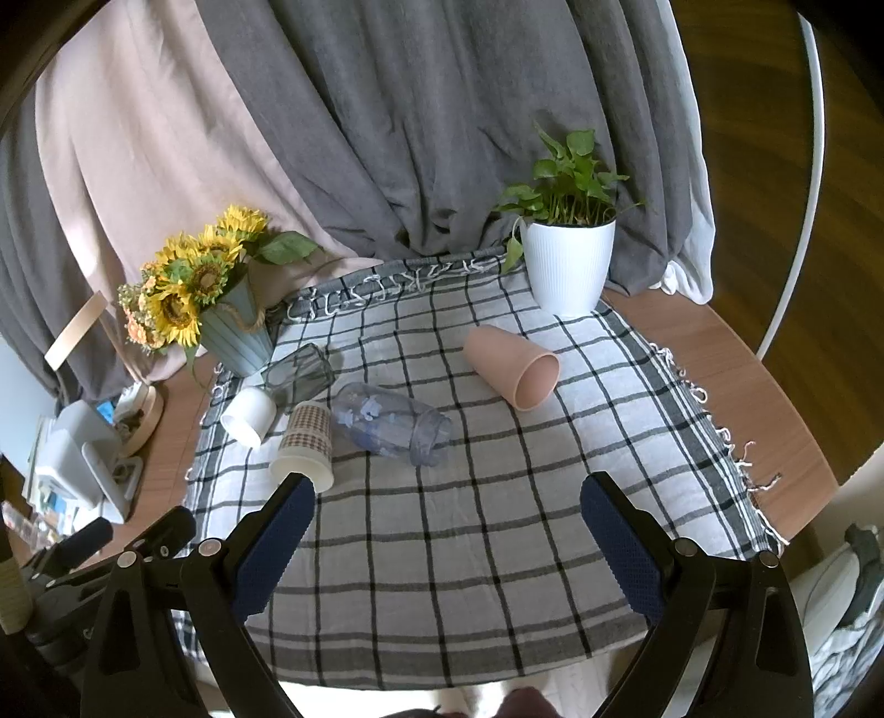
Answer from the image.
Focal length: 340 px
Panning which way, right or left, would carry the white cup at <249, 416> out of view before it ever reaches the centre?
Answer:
Right
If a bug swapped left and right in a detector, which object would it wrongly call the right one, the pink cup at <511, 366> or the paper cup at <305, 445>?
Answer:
The paper cup
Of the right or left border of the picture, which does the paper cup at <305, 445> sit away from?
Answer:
Right
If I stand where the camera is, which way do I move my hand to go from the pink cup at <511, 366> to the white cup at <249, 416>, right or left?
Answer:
Left
